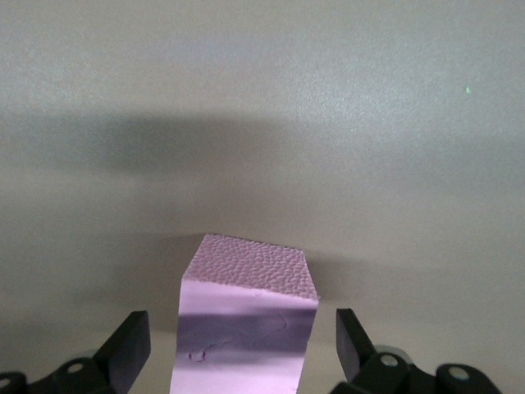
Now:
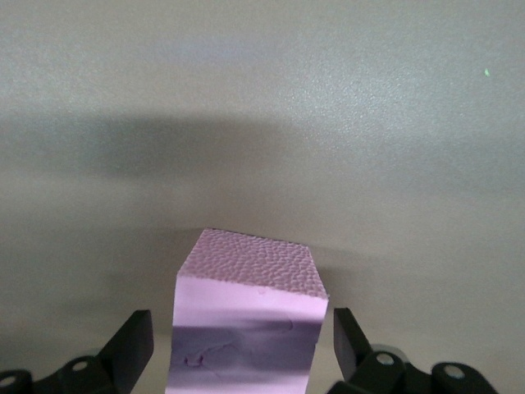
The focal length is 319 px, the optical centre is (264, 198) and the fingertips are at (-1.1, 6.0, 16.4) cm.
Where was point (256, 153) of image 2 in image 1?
[256, 155]
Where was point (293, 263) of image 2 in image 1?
[288, 267]
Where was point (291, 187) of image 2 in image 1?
[289, 190]
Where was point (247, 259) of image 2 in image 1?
[245, 263]
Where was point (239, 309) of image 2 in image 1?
[238, 310]
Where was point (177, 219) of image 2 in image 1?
[180, 224]
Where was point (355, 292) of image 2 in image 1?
[347, 293]
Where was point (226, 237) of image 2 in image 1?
[226, 242]
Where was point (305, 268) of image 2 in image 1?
[299, 272]
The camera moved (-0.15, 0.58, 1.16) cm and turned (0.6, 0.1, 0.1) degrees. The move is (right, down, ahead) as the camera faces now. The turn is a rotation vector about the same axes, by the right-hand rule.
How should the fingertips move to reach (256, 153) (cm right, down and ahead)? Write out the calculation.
Same point in image 1: (256, 155)
Lens distortion: small
Corrected for the turn = (256, 155) rotated by (-0.6, -0.1, -0.1) degrees = (255, 158)
Parallax in y = 158 − 153 = 5 px, too small to triangulate
Estimated depth ≈ 16.9 cm
Right of the camera = (x − centre x) × depth ÷ focal length = (256 − 264) × 16.9 ÷ 319 = -0.4 cm
Down from the camera = (y − centre y) × depth ÷ focal length = (153 − 198) × 16.9 ÷ 319 = -2.4 cm
Offset = (right, down, depth) − fingertips = (-0.4, -2.4, 16.9) − (-1.1, 6.0, 16.4) = (0.7, -8.4, 0.5) cm
Would closing now pinch that exact spot? no
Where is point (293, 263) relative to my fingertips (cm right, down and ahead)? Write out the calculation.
Same point in image 1: (288, 267)
Lens distortion: small
Corrected for the turn = (288, 267) rotated by (-0.6, -0.1, -0.1) degrees = (288, 270)
Parallax in y = 270 − 263 = 7 px, too small to triangulate
Estimated depth ≈ 15.2 cm
Right of the camera = (x − centre x) × depth ÷ focal length = (293 − 264) × 15.2 ÷ 319 = 1.4 cm
Down from the camera = (y − centre y) × depth ÷ focal length = (263 − 198) × 15.2 ÷ 319 = 3.1 cm
Offset = (right, down, depth) − fingertips = (1.4, 3.1, 15.2) − (-1.1, 6.0, 16.4) = (2.5, -2.9, -1.2) cm
Would closing now pinch that exact spot? no
